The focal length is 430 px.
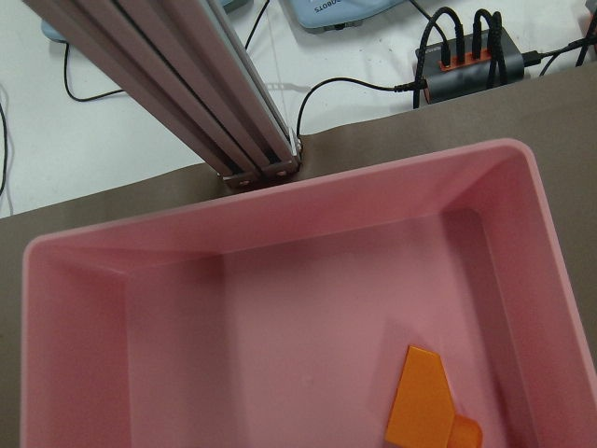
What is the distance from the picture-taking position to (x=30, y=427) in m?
0.264

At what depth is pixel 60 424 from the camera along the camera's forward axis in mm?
285

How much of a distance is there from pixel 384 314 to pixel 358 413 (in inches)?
2.89

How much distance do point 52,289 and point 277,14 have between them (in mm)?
416

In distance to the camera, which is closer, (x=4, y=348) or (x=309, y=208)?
(x=309, y=208)

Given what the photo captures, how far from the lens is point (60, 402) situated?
0.289m

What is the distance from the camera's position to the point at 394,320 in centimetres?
32.2

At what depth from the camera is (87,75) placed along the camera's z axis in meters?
0.589

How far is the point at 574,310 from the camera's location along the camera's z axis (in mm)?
211

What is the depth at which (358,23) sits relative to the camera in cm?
50.7

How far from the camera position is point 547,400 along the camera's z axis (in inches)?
10.26

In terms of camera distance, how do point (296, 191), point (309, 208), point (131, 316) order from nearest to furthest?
point (296, 191) < point (309, 208) < point (131, 316)

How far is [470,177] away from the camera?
27.5cm

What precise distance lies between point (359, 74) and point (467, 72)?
11.9 cm

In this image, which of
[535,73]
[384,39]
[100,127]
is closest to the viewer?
[535,73]

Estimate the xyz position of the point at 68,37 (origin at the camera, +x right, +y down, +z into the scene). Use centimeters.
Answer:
(-9.9, -7.9, 18.5)

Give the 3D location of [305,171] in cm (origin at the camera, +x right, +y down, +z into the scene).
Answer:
(0.5, -4.3, 36.3)

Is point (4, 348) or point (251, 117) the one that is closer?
point (251, 117)

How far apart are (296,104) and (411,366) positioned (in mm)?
331

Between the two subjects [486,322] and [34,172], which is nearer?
[486,322]

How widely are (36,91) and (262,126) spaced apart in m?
0.482

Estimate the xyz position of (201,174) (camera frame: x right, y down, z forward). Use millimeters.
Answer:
(-88, -43, 385)

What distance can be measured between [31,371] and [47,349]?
1.7 cm
